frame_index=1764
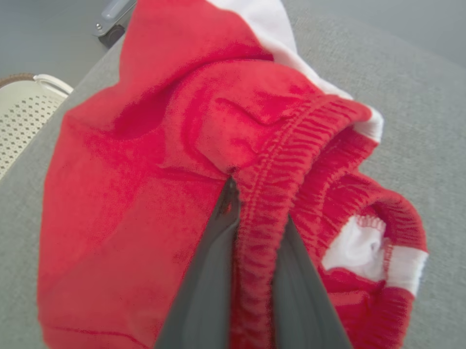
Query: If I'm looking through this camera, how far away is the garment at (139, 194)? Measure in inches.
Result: 5.8
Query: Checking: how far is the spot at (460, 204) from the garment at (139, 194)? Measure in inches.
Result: 8.2
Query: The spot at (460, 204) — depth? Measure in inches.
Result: 5.6
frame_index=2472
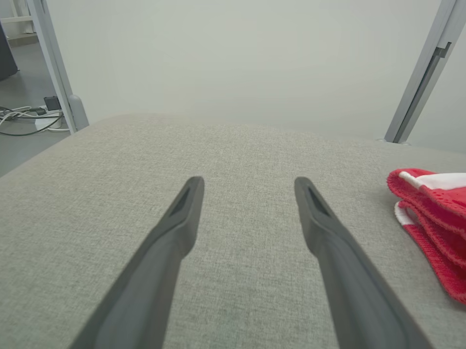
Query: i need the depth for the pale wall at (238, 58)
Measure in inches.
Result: 24.2
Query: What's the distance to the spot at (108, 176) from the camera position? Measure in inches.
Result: 10.6
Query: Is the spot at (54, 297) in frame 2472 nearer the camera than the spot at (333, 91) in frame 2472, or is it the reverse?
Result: spot at (54, 297) in frame 2472
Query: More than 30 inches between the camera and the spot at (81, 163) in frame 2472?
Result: No.
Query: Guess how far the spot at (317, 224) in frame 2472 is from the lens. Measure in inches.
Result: 3.0
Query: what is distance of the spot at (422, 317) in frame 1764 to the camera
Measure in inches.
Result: 4.9
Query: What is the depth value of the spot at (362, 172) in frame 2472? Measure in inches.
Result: 10.8
